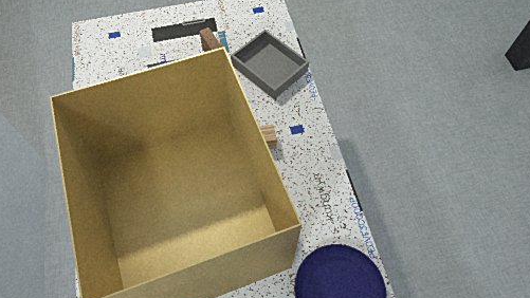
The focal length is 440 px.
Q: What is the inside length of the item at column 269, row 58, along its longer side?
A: 0.123 m
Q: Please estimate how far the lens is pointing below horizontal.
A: 62°
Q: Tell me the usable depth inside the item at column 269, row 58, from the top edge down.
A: 0.029 m
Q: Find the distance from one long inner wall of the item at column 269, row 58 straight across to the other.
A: 0.097 m
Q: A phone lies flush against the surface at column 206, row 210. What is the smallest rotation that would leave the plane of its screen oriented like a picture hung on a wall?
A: 90°
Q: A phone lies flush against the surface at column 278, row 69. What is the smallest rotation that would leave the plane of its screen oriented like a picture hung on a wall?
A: 90°
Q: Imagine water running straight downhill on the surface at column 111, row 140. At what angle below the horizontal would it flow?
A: 90°
